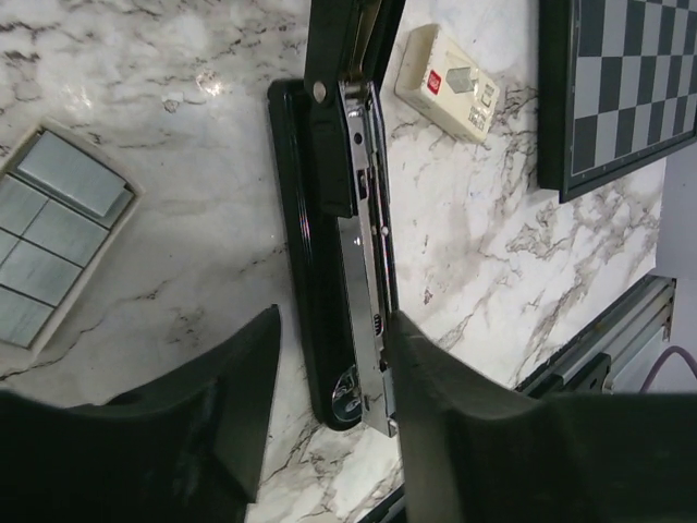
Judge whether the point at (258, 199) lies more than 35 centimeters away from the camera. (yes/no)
No.
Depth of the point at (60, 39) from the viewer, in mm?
Around 112 millimeters.
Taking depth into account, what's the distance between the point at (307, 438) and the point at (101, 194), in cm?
Around 13.5 centimeters.
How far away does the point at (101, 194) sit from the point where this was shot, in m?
Around 0.115 meters.
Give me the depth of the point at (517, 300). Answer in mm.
Around 301 millimeters.
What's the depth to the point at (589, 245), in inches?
Around 14.6 inches.
